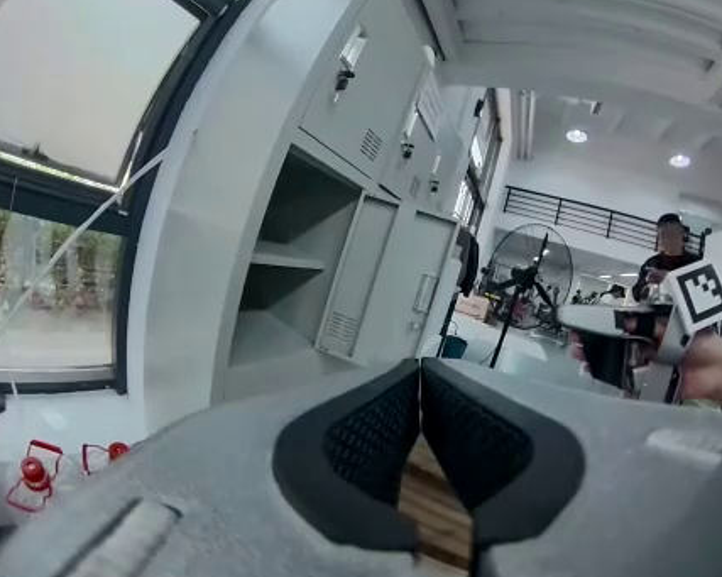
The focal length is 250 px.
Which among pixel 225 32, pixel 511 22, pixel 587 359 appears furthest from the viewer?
pixel 511 22

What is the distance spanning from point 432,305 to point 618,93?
1845 millimetres

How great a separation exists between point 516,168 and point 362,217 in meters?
6.610

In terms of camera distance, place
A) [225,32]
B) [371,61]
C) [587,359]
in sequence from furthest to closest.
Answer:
1. [225,32]
2. [371,61]
3. [587,359]

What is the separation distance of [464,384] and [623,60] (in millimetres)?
2148

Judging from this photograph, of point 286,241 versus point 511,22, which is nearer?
point 286,241

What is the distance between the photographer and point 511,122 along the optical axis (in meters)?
4.092

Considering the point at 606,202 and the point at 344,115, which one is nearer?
the point at 344,115

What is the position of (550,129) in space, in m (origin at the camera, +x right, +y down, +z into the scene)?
(4.376, -3.684, 4.145)

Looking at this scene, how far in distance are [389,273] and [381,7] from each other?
0.632 metres

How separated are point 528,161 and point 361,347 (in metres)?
6.837

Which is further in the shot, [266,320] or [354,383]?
[266,320]

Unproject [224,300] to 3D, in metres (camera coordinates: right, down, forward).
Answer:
(-0.228, 0.025, 0.427)

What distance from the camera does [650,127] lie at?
233.5 cm

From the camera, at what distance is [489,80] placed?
4.195ft

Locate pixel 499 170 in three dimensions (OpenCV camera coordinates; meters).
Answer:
(3.298, -2.828, 5.084)

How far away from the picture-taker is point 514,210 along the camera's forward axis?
5.420 meters

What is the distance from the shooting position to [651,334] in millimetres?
156

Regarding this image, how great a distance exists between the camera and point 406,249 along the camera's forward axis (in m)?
0.598

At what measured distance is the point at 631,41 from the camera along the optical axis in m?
0.494

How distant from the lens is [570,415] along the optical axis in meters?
0.056

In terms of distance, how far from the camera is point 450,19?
1.031 metres

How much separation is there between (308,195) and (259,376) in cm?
48.9
